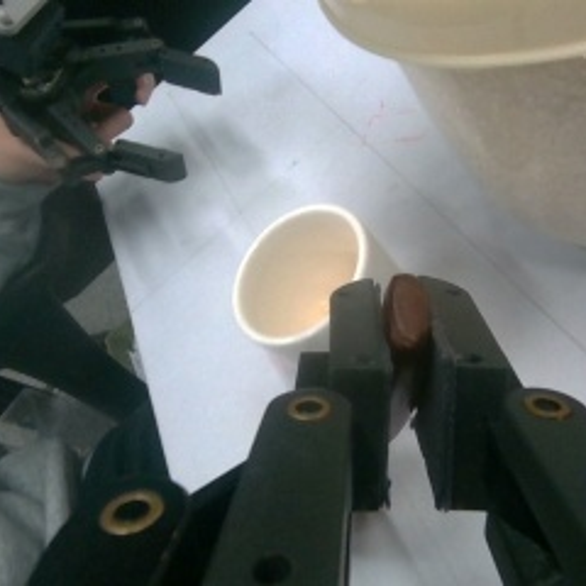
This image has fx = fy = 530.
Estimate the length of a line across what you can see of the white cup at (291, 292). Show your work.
True size ≈ 6.2 cm
Endpoints: (250, 338), (358, 219)
Size in the image = √((358 − 250)² + (338 − 219)²) = 161 px
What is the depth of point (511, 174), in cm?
18.1
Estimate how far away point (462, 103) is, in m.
0.160
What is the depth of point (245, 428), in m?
0.276
